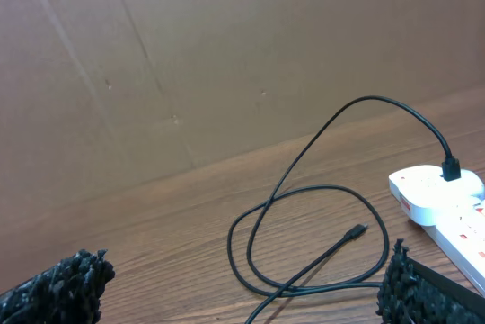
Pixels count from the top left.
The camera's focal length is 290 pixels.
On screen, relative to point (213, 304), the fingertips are higher.
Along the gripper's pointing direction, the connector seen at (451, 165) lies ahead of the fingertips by 0.179 m.
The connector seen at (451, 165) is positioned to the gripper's right.
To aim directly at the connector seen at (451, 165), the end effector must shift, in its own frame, down.
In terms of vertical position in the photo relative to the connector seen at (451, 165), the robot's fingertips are further down.
